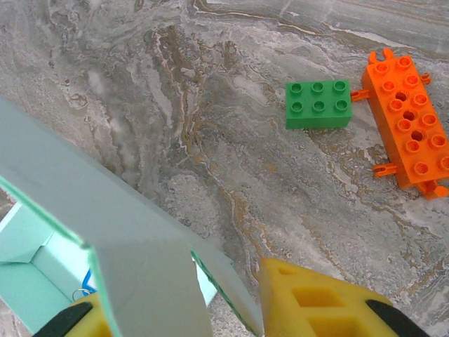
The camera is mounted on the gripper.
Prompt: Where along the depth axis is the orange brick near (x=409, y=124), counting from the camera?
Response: 0.187 meters.

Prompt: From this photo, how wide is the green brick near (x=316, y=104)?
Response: 0.046 meters.

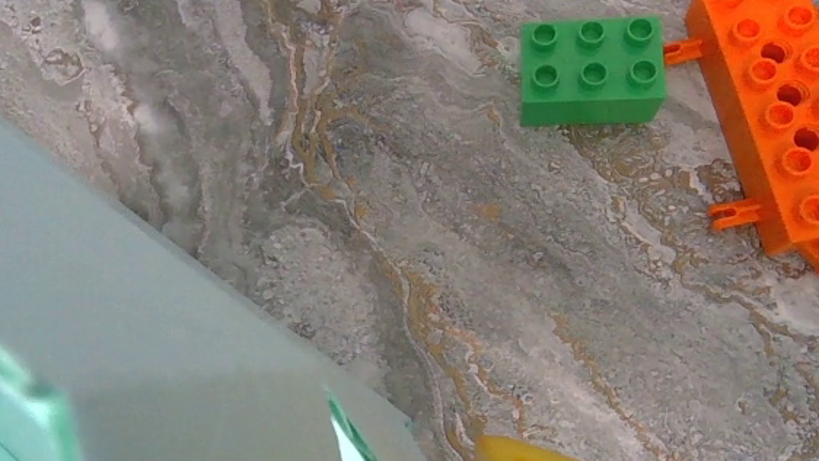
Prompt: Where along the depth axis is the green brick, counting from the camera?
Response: 0.195 meters.

